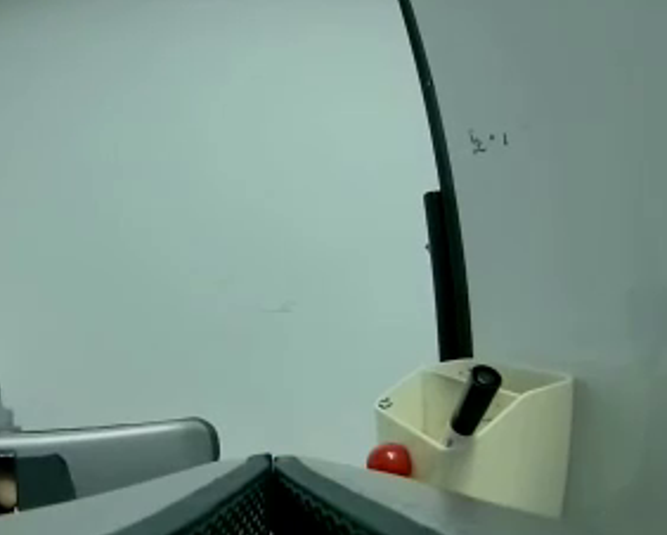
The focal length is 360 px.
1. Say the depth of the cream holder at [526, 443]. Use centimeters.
20.5 cm
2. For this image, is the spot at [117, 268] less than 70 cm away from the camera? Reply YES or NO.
NO
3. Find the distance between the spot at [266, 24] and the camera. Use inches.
64.4 in
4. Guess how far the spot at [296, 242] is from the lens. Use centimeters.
152.0 cm
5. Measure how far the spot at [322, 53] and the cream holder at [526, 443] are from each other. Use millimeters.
1918 mm
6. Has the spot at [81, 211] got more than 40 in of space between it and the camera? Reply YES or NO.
YES
